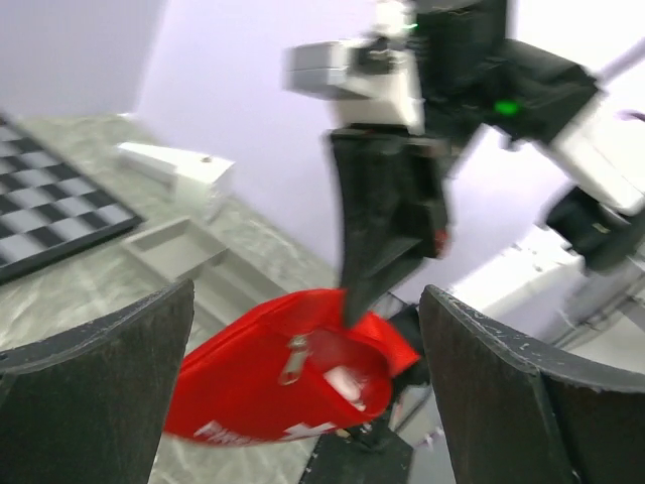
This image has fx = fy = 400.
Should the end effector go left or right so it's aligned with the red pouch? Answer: The red pouch? left.
